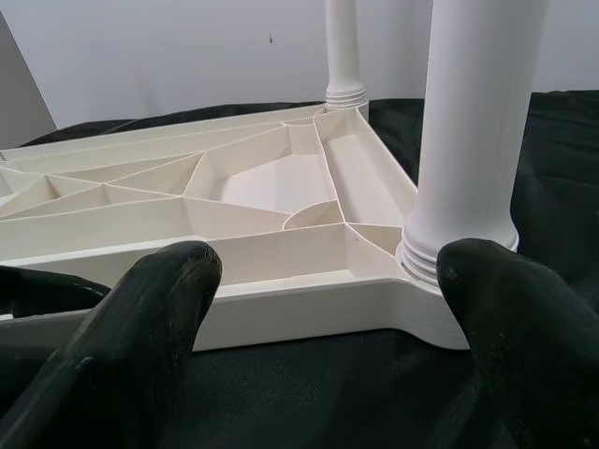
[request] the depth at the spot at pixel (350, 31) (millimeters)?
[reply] 382 millimeters
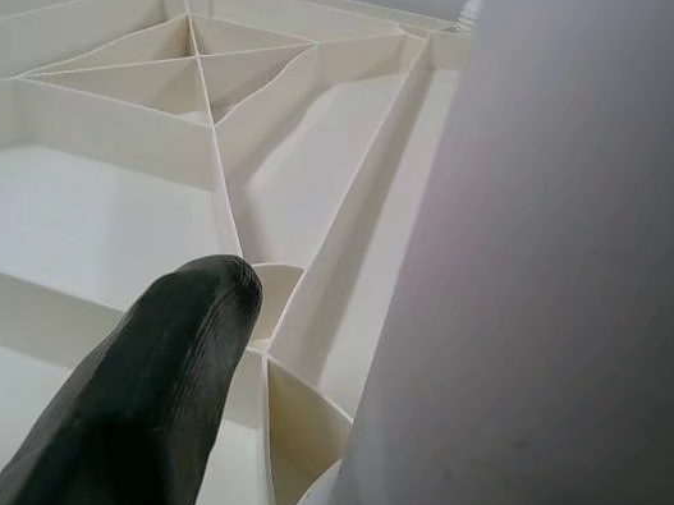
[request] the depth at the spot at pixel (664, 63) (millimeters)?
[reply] 75 millimeters
